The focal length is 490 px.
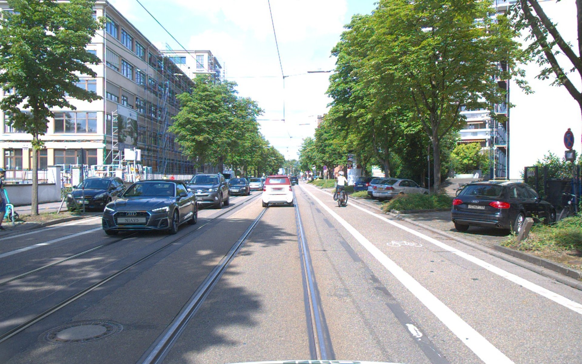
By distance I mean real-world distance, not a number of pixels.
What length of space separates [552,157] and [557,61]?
13377mm

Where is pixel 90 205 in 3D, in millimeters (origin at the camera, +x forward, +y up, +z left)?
(21449, -1110, 8983)

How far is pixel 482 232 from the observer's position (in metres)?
14.0

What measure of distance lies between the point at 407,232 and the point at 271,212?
800cm

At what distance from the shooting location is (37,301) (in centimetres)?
615

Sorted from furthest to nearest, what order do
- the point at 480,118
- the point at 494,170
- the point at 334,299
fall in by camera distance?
1. the point at 480,118
2. the point at 494,170
3. the point at 334,299

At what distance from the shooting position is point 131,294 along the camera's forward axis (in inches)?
253

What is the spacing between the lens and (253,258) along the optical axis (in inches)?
364

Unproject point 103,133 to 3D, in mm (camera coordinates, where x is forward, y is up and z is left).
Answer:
(58095, 5144, 22818)

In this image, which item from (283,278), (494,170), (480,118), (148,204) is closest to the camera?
(283,278)

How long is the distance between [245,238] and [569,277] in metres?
7.14

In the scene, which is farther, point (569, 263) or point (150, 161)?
point (150, 161)

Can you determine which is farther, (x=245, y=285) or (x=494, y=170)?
(x=494, y=170)

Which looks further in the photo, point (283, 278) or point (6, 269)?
point (6, 269)

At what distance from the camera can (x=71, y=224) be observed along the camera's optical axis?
16.7 metres

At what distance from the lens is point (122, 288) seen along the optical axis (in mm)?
6806

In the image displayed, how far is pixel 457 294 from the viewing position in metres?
6.53

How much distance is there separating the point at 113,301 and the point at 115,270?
2.08m

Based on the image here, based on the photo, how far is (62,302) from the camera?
6.02 meters

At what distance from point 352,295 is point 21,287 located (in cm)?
458

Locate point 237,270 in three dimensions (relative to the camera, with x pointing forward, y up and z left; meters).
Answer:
(8.08, -1.43, 0.96)

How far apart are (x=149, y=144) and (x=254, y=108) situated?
62.8 ft

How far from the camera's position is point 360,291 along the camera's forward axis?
6.70m
